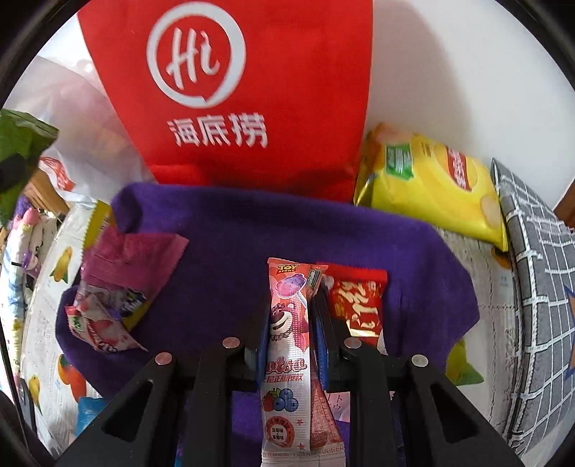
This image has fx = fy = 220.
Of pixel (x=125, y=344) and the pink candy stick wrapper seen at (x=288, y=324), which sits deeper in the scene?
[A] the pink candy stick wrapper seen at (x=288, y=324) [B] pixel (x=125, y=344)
B
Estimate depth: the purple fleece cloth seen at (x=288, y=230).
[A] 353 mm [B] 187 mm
B
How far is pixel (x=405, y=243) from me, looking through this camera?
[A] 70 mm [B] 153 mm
B
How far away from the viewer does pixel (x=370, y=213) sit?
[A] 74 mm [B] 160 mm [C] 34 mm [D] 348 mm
B
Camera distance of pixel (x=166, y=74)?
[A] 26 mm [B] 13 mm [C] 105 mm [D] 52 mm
C
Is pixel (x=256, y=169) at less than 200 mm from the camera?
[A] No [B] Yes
B
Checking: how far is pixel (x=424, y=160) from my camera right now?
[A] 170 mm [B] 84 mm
A
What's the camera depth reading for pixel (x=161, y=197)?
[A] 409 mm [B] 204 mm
B
